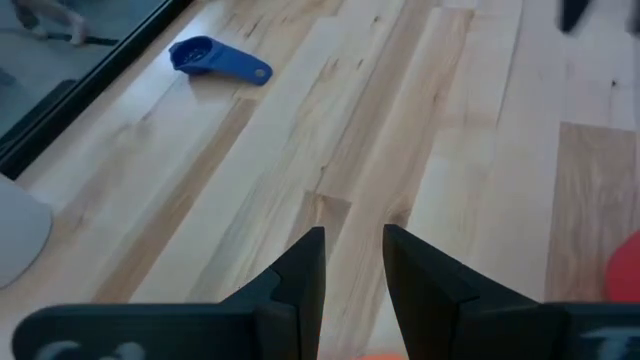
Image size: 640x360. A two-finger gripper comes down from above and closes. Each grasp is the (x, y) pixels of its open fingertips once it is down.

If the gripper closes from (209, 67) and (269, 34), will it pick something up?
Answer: No

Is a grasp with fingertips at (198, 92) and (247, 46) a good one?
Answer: Yes

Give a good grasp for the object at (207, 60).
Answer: [[209, 87], [236, 45]]

